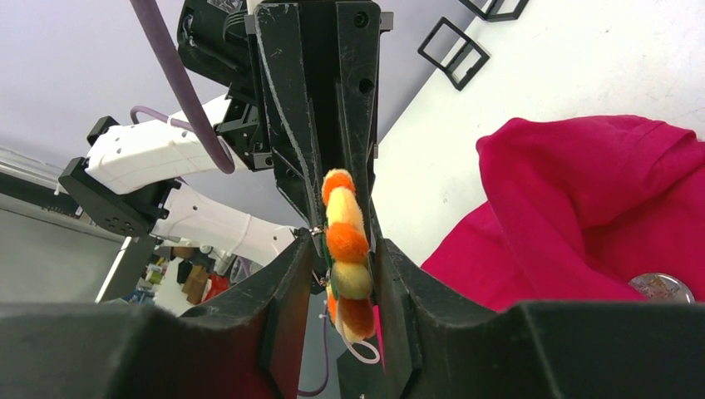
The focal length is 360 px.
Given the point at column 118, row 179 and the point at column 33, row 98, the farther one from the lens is the point at column 33, row 98.
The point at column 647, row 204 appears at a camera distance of 29.2 cm.
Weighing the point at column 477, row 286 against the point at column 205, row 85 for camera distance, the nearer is the point at column 477, row 286.
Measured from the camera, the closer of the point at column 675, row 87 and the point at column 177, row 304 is the point at column 675, row 87.
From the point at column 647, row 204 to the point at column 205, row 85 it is 68.5 cm.
